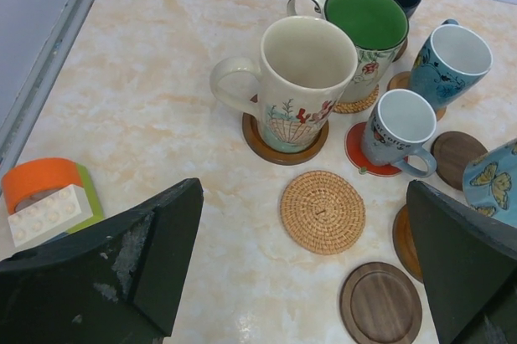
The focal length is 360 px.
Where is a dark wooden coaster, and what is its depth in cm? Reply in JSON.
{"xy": [379, 304], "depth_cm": 37.8}
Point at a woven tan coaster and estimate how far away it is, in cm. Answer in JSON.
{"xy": [323, 212], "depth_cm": 41.6}
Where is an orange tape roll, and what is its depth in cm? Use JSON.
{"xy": [39, 181], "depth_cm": 32.7}
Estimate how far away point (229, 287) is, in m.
0.363
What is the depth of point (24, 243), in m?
0.323
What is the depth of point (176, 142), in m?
0.426
